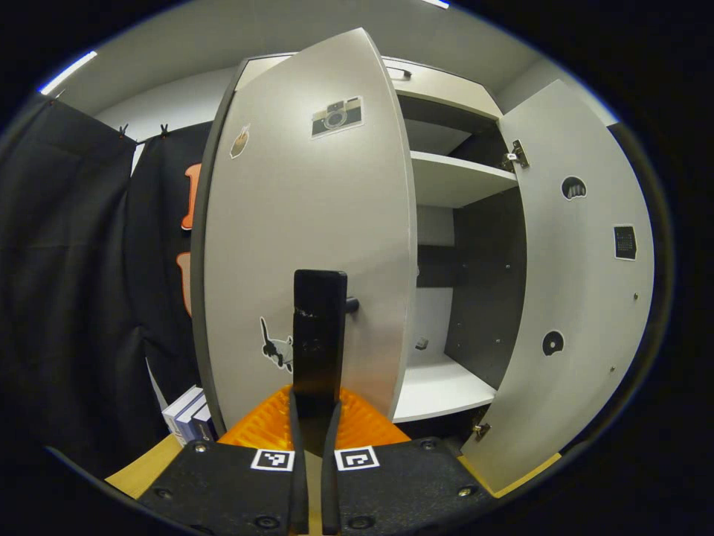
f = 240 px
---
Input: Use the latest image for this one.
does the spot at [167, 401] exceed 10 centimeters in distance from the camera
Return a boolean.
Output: true
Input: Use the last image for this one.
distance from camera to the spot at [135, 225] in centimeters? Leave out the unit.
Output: 14.8
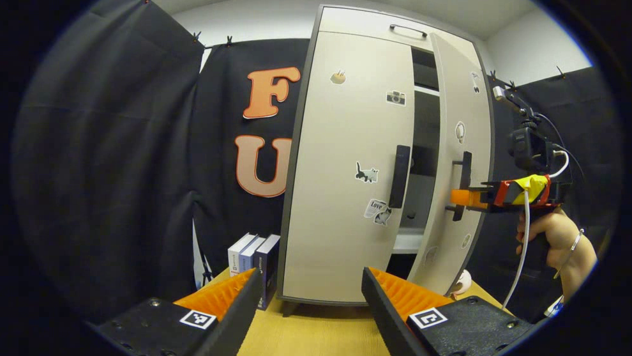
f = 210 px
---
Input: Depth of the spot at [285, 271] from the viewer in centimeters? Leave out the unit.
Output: 47.3
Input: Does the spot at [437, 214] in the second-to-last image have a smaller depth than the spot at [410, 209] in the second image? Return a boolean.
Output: true
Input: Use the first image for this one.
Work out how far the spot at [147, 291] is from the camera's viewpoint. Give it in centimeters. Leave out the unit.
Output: 15.3
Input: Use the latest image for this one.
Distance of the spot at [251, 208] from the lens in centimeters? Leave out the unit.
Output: 100.6
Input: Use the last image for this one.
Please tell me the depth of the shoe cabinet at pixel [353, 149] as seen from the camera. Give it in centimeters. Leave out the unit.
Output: 44.0
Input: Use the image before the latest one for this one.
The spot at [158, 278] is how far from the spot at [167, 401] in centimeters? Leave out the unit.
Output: 15.9
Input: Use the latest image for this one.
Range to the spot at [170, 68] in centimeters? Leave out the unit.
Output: 68.4
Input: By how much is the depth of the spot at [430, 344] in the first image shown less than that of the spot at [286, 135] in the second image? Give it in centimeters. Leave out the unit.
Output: 76.9
